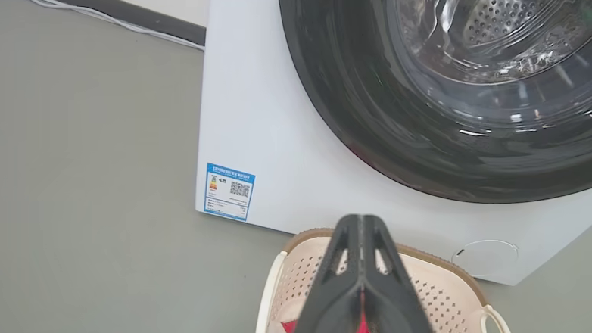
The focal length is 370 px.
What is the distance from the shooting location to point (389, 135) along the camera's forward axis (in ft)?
1.43

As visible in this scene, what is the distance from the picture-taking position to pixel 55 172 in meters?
0.68

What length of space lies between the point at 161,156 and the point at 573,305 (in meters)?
0.86

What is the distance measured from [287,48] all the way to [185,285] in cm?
37.2

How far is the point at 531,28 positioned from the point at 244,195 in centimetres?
45.5

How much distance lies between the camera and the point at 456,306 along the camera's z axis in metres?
0.51

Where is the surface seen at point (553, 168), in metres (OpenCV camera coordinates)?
(0.318, 0.002, 0.413)

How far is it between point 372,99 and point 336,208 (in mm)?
222

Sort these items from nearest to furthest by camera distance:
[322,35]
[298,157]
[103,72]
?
[322,35], [298,157], [103,72]

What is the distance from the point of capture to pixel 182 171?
725 millimetres

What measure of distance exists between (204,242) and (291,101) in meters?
0.30

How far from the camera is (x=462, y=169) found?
1.467ft

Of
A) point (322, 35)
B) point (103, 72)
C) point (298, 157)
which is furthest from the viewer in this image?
point (103, 72)

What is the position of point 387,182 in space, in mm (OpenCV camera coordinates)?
(131, 22, 521)

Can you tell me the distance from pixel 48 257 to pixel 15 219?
88mm

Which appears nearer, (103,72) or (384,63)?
(384,63)

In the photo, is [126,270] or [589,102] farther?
[126,270]

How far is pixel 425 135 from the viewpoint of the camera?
0.43 meters

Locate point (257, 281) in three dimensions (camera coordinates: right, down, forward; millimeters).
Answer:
(-59, 179, 593)

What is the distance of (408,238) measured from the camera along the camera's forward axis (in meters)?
0.60

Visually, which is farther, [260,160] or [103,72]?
[103,72]

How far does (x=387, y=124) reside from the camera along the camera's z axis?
430mm

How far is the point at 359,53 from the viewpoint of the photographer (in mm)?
390
